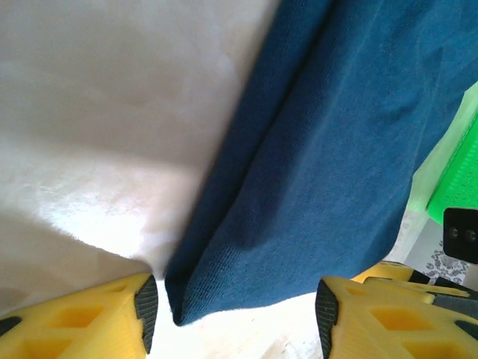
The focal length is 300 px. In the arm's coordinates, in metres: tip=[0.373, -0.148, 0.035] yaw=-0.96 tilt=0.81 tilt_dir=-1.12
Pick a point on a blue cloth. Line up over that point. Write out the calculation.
Blue cloth: pixel (355, 87)
Going straight down, the gripper lands at: (219, 275)
Gap right in the picture ≈ 0.080 m
Gap up in the picture ≈ 0.046 m
Picture right, in the arm's axes = (cos(yaw), sin(yaw)) = (cos(-0.96), sin(-0.96)) = (0.574, -0.819)
Picture up, in the arm's axes = (-sin(yaw), cos(yaw)) = (0.819, 0.574)
Move = gap right * picture right + gap up * picture up = 0.080 * (0.574, -0.819) + 0.046 * (0.819, 0.574) = (0.084, -0.039) m
Goal = tip + move = (0.373, -0.148) + (0.084, -0.039) = (0.457, -0.187) m
Distance to move = sqrt(0.084^2 + (-0.039)^2) = 0.093 m
Lined up before the move (within 0.02 m)? 0.093 >= 0.02, so no
